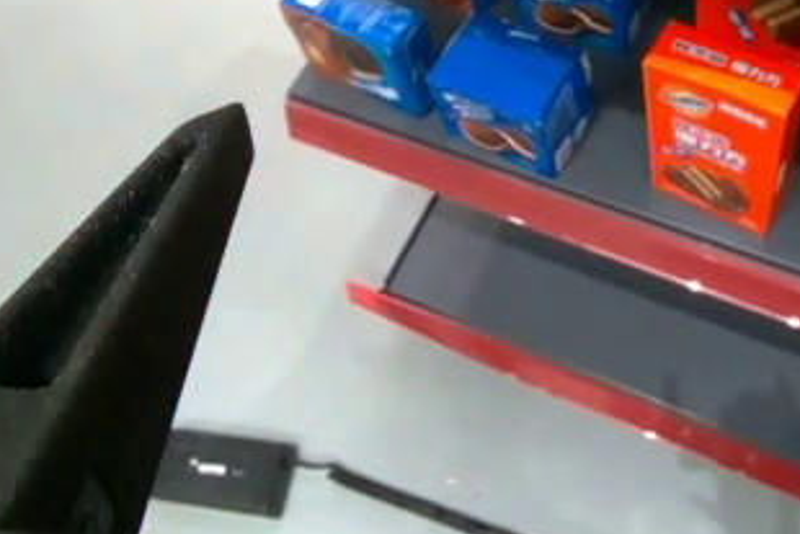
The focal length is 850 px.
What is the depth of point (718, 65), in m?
0.551
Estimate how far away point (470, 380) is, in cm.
117.5
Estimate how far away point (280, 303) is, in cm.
127.8
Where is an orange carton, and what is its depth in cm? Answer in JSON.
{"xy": [726, 91], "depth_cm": 54.2}
